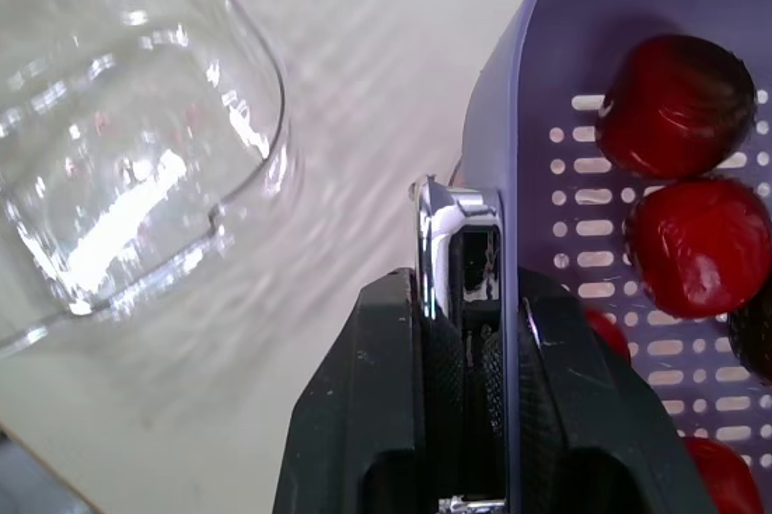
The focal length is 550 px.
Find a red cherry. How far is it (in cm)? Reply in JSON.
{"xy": [678, 105], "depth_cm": 11.2}
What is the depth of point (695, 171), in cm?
12.1
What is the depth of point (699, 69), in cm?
11.1
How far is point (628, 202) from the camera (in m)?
0.131
